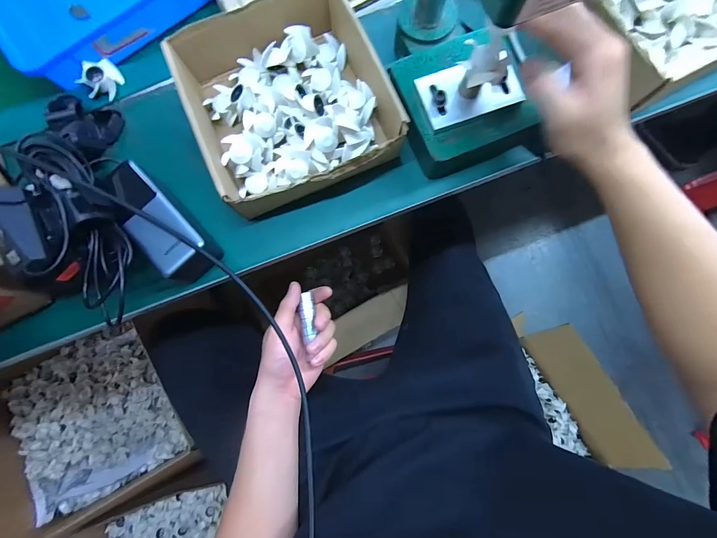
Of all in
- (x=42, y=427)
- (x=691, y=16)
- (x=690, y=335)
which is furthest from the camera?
(x=42, y=427)

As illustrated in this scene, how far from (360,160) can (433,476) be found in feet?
1.08

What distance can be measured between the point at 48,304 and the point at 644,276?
0.63 metres

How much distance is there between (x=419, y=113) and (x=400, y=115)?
44 millimetres

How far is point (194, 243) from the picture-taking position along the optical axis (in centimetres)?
33.0

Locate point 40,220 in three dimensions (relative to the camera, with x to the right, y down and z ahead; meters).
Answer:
(-0.274, -0.042, 0.291)

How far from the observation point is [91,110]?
402 mm

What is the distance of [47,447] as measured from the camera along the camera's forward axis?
85.7 cm

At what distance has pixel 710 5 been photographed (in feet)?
1.16

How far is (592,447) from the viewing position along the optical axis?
910mm

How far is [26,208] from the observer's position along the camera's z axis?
11.28 inches

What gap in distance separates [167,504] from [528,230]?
1.27 metres

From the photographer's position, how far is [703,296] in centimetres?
29.9

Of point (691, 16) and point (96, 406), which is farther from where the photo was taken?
point (96, 406)

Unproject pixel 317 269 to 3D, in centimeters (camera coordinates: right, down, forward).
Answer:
(-13.4, 0.1, 111.3)

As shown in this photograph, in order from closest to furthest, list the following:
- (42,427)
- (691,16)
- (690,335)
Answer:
(690,335) → (691,16) → (42,427)

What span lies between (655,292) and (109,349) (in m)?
1.10

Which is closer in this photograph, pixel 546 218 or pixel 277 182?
pixel 277 182

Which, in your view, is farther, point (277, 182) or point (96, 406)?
point (96, 406)

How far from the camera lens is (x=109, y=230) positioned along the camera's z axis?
1.066 feet

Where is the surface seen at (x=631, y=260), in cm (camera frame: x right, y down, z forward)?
(26.7, -0.8, 33.1)

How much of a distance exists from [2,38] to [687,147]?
1621 mm

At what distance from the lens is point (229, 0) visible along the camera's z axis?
40.1 cm
